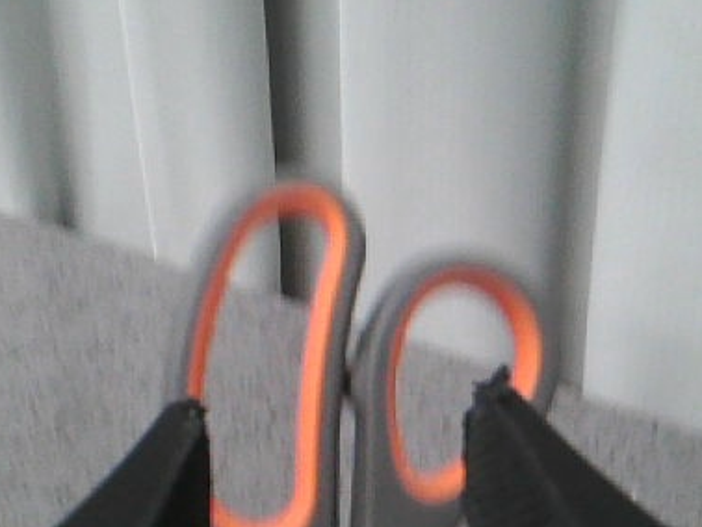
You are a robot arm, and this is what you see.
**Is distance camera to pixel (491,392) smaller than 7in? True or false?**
true

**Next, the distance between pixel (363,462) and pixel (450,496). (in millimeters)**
18mm

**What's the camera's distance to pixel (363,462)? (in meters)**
0.180m

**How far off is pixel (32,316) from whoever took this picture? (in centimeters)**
43.8cm

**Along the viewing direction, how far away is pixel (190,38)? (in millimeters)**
407mm

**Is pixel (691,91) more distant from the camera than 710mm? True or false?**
false

